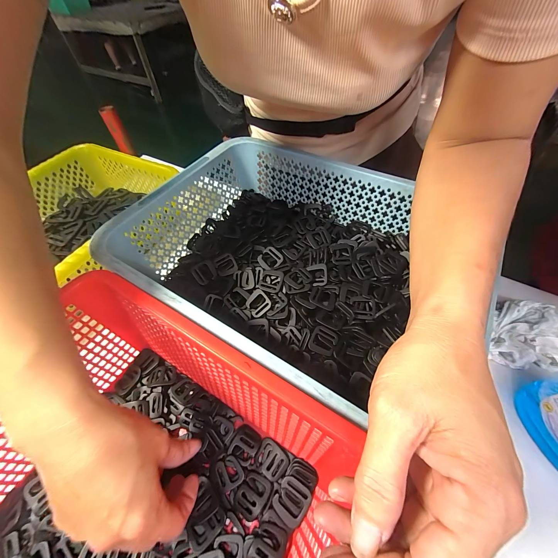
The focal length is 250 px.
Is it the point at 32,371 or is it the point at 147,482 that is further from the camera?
the point at 147,482

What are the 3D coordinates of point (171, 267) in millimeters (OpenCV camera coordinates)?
(-158, -17, 365)

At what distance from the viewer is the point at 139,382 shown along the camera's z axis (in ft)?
0.945

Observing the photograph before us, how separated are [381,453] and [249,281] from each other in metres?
0.253

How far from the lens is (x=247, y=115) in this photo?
0.384 m

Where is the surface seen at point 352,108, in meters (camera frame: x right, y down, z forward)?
(0.068, -0.158, 0.228)

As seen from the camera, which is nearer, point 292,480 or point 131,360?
point 292,480

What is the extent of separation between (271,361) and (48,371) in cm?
13.8

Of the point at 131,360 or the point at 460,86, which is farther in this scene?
the point at 131,360

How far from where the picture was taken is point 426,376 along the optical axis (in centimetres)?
11.2

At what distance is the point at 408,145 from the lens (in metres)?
0.392

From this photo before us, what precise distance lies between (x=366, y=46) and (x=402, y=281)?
0.769 feet

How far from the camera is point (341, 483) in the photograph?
129 mm

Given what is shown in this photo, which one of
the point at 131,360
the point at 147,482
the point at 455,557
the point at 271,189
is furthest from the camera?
the point at 271,189

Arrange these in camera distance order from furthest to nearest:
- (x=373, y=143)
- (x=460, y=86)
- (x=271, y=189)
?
(x=271, y=189) → (x=373, y=143) → (x=460, y=86)

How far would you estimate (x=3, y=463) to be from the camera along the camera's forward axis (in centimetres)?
22.3

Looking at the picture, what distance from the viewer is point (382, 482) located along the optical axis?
0.338ft

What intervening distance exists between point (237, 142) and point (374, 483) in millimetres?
431

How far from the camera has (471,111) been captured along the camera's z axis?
0.631 ft

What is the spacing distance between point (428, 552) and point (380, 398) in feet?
0.166

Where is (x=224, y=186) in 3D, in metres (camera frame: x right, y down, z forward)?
(-0.089, -0.150, 0.402)

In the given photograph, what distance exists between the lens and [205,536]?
0.694 feet

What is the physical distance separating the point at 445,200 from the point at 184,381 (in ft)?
1.041
